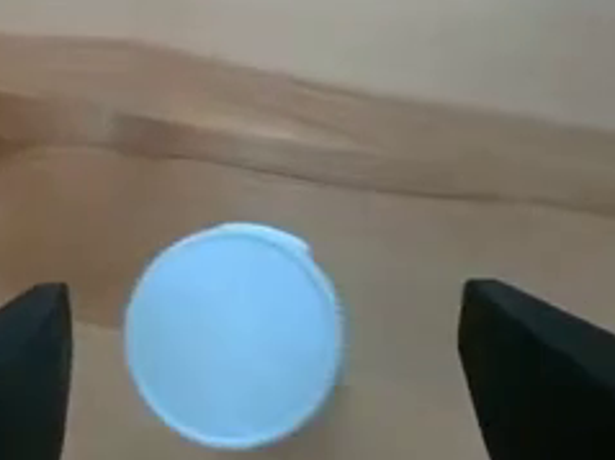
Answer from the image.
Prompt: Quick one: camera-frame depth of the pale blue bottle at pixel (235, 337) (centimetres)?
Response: around 10.3 centimetres

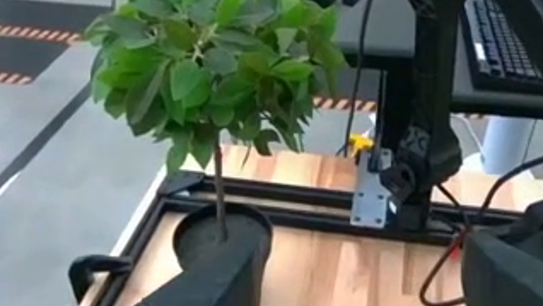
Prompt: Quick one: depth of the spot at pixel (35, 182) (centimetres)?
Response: around 230.3 centimetres

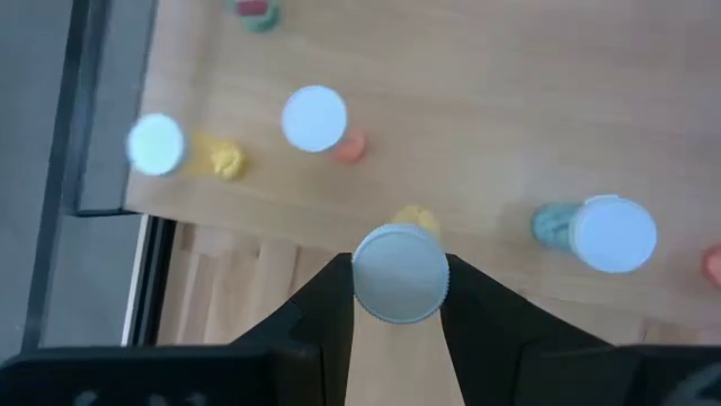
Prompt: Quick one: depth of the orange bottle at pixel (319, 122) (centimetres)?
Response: around 14.2 centimetres

